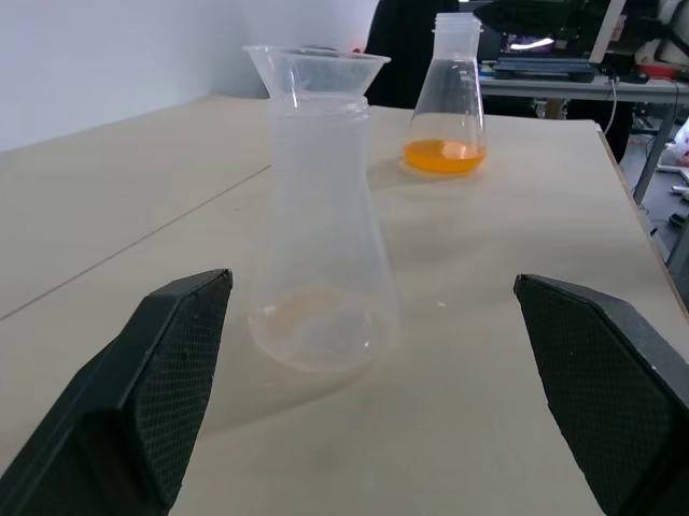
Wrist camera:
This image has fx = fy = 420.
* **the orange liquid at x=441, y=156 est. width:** 1.5in.
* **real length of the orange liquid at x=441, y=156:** 3.5in.
